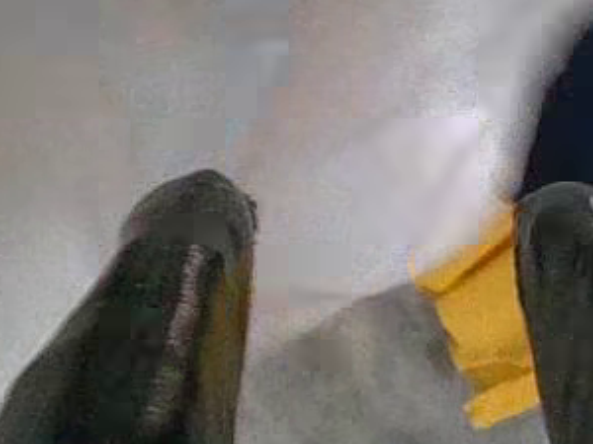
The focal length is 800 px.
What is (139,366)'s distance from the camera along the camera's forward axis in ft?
0.205

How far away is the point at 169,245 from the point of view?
7.7 centimetres

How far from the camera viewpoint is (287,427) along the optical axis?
86.0 cm

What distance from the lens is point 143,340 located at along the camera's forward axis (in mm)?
65

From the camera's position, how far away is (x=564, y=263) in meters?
0.080

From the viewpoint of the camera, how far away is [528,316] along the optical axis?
96mm

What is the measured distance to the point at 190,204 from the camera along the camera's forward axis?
8.5 centimetres

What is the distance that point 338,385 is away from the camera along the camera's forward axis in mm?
900

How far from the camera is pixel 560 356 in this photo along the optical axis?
84mm
